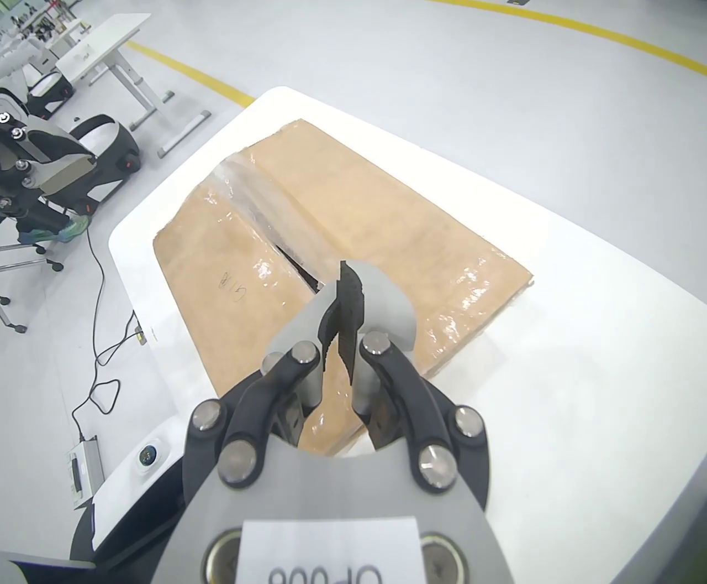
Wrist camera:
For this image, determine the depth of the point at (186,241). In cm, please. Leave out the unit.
29.3
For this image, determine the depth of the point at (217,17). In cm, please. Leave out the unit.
258.7
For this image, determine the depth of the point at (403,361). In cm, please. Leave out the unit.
8.1
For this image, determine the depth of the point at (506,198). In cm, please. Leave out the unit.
39.1
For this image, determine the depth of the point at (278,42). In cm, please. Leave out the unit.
201.1
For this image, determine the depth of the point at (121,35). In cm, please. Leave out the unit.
131.7
